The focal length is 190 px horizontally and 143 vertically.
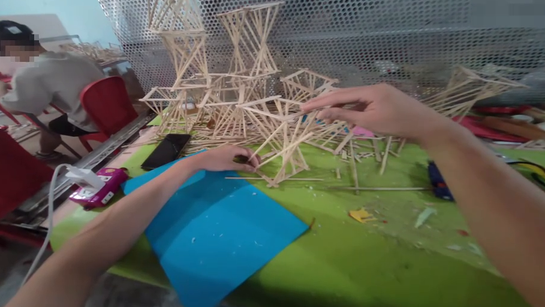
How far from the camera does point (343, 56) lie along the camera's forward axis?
66.9 cm

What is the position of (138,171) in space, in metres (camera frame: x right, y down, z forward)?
(-0.303, 0.057, 0.373)

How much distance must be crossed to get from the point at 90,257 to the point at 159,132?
1.300ft

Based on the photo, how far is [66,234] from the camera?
24.8cm

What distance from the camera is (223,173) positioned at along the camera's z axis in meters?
0.397

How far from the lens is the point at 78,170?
0.831 ft

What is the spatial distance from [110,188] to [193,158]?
7.27 inches

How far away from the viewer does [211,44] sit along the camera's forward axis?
48.6 cm

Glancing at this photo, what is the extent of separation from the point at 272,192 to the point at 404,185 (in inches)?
9.65

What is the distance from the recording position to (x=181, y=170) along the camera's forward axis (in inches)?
12.40

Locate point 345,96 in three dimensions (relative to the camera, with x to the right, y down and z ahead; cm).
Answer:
(8.8, -9.6, 26.6)

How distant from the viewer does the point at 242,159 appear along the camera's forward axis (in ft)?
1.414

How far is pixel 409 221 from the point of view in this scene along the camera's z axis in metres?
0.366

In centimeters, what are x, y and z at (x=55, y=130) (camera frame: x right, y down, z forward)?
(-161.9, -22.4, 105.3)

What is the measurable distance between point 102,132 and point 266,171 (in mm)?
1336

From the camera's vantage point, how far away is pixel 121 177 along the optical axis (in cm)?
33.4

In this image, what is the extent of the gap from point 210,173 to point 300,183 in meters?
0.186

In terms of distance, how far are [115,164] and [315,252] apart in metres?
0.464
